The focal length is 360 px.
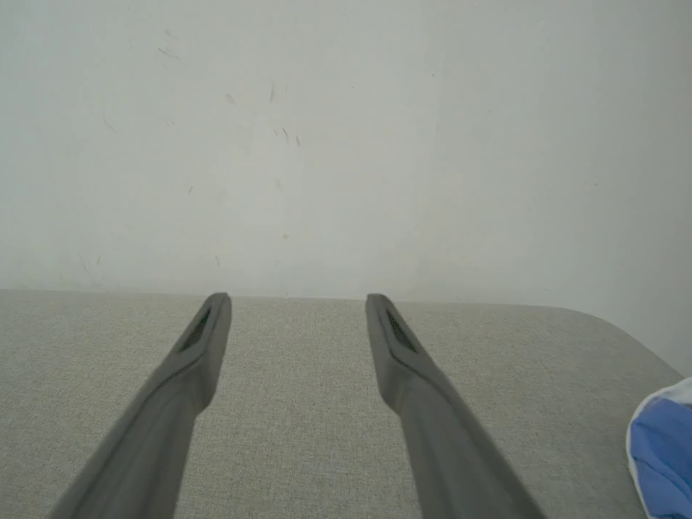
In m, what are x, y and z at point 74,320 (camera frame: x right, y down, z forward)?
(-0.324, 0.074, 0.385)

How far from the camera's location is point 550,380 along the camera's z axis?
1.134ft

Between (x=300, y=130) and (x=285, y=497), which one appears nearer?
(x=285, y=497)

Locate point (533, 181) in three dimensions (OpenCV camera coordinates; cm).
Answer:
(27.6, -11.7, 56.6)

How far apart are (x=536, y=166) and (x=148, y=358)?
22.60 inches

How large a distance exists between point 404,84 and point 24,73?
0.585 meters

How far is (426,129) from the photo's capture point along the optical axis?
532 mm

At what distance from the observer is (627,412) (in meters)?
0.316

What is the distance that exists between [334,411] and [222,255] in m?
0.411

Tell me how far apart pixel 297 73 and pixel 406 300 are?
1.335 feet

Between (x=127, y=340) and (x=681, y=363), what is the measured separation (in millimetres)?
917

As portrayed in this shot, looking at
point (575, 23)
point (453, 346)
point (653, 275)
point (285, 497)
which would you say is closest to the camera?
point (285, 497)

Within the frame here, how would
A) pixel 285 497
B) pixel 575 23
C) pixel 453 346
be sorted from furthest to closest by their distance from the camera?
pixel 575 23
pixel 453 346
pixel 285 497

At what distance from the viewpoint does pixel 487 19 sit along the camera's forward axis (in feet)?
1.571

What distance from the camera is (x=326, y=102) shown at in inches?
20.25

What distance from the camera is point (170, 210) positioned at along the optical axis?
577mm

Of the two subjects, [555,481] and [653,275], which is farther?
[653,275]

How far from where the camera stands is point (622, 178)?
56.6cm

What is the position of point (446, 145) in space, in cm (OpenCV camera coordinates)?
(14.5, -16.6, 54.3)

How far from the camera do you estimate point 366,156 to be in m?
0.547

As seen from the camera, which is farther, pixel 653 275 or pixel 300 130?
pixel 653 275

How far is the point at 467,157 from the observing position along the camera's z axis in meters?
0.550

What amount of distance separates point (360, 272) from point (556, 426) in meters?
0.378
